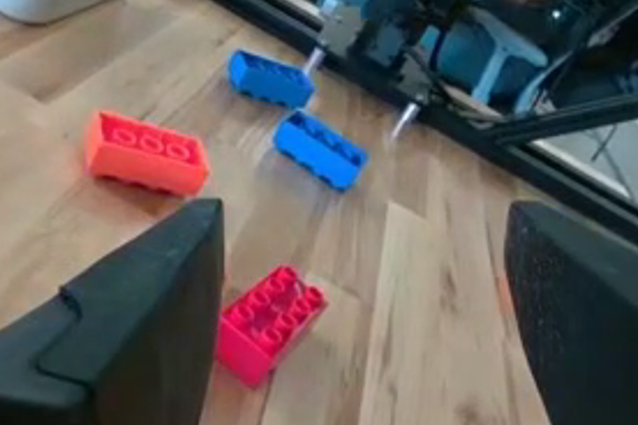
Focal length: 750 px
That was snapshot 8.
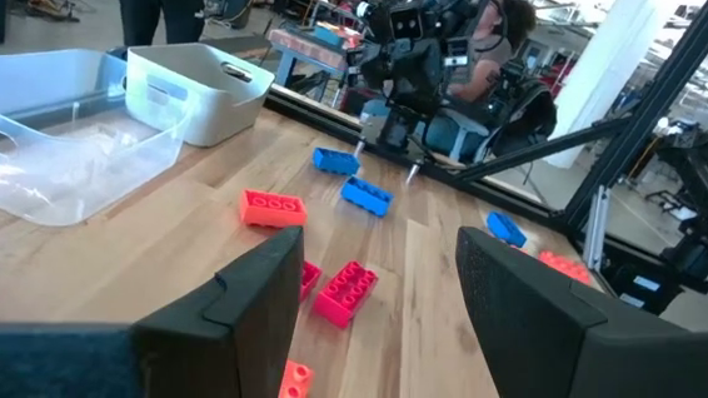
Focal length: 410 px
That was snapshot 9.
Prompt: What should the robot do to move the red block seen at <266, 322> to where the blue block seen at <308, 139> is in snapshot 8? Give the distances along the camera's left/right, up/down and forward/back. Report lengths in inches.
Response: right by 0.7, up by 3.0, forward by 7.6

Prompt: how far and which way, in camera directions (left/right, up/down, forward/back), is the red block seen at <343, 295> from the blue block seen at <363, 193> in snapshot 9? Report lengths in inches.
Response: left by 0.9, down by 3.1, back by 7.6

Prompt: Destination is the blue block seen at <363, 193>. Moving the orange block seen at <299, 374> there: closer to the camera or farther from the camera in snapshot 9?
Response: farther

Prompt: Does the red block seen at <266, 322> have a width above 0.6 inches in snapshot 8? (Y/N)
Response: Y

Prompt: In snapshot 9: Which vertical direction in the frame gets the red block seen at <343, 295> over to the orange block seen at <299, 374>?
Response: down

